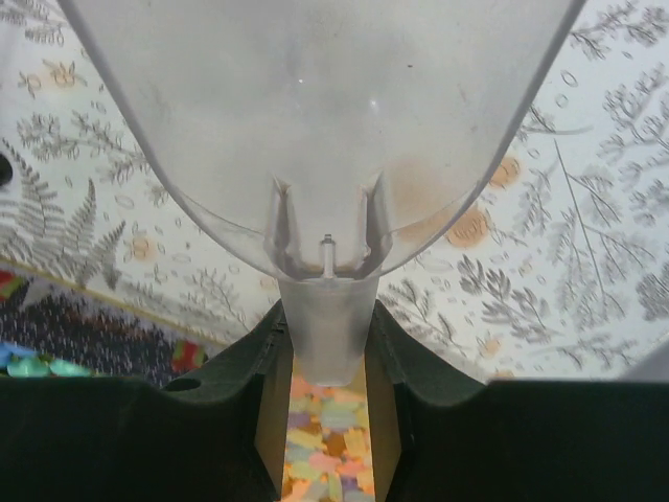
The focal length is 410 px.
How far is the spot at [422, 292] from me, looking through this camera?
Somewhere near 27.9 centimeters.

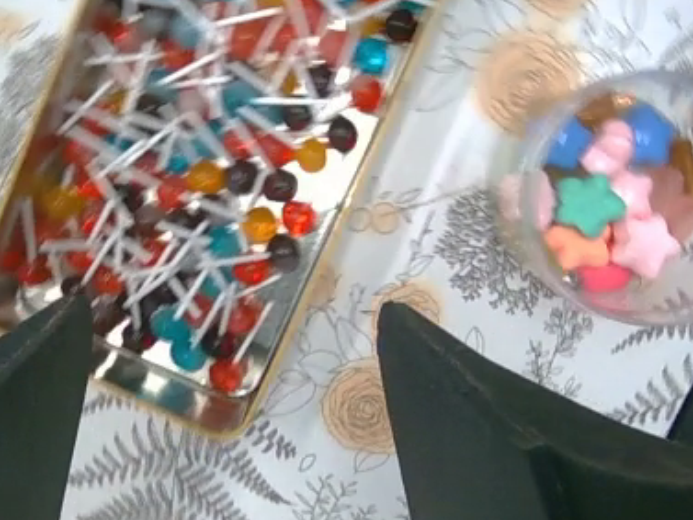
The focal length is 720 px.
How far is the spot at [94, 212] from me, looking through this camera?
Somewhere near 28.0 centimeters.

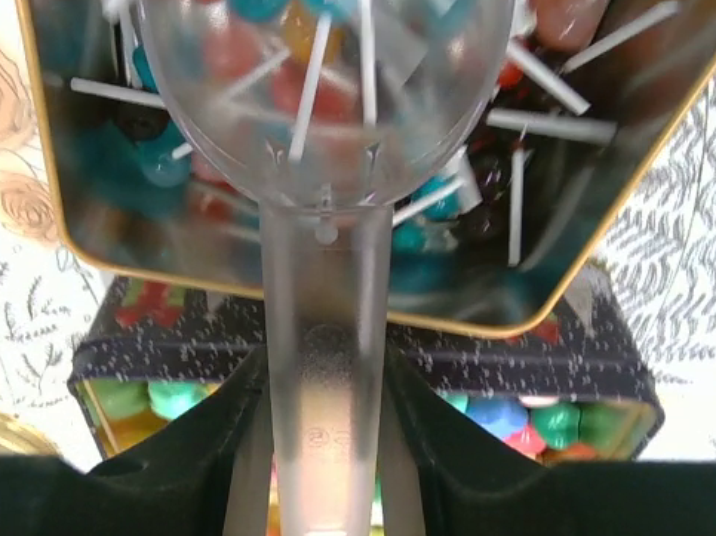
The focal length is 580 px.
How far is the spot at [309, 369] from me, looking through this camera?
Somewhere near 11.7 centimeters.

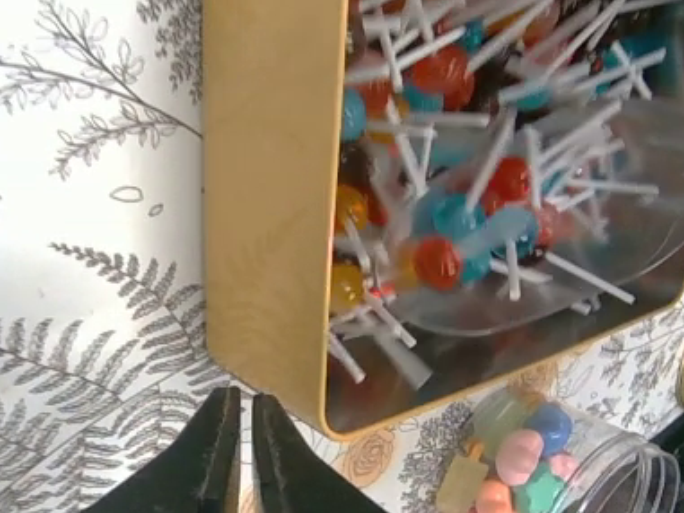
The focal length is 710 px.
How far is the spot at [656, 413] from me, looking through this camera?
Somewhere near 44.9 centimeters.

